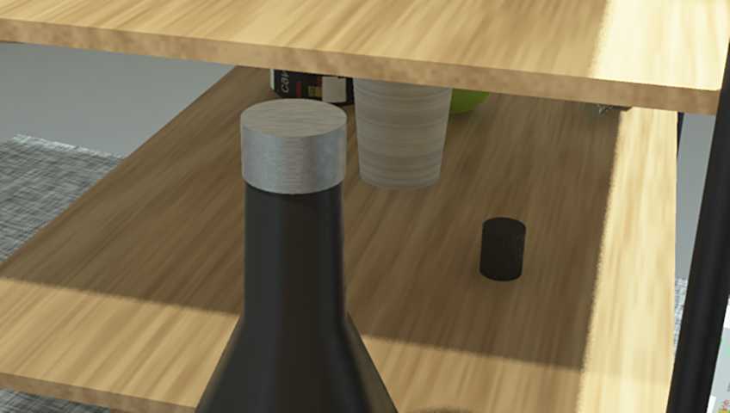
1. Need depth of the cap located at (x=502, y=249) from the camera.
About 512 mm from the camera.
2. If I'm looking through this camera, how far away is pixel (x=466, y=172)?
I'd estimate 635 mm.
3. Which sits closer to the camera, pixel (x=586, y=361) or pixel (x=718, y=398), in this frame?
Going with pixel (x=586, y=361).
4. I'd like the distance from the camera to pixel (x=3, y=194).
Somewhere near 960 mm.
